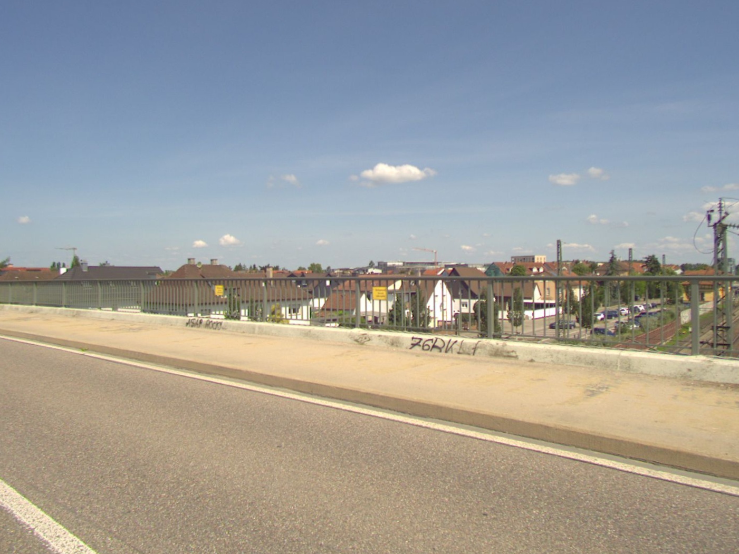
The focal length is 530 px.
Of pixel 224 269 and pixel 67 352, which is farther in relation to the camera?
pixel 224 269

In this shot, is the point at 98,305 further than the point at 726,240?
No

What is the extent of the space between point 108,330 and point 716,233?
847 inches

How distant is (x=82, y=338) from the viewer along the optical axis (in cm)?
1080

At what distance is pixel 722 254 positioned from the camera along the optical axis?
20986 mm

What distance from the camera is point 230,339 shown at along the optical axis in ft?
33.7

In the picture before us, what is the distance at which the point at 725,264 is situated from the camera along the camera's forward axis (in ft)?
67.8

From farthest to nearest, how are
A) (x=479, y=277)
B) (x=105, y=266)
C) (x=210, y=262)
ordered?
(x=105, y=266), (x=210, y=262), (x=479, y=277)

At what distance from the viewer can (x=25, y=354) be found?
9617 millimetres

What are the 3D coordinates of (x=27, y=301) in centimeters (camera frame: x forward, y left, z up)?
(1875, 1255, -86)

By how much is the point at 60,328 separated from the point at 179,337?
4739 millimetres

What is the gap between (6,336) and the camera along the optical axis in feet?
41.3

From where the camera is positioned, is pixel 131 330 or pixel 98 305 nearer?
pixel 131 330

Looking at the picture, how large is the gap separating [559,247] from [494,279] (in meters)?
55.8

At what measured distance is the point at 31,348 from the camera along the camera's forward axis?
10254 millimetres

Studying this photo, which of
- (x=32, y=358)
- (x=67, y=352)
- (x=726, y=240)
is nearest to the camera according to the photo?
(x=32, y=358)

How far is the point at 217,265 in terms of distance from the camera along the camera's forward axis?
59850mm

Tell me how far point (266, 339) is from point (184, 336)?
80.4 inches

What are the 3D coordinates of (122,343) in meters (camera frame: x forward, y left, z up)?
(9.83, 4.72, -1.23)

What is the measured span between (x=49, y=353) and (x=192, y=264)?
49.6 meters

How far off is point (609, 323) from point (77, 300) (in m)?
15.4

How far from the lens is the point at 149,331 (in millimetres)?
11901

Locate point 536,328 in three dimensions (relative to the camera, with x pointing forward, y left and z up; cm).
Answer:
(735, -227, -68)
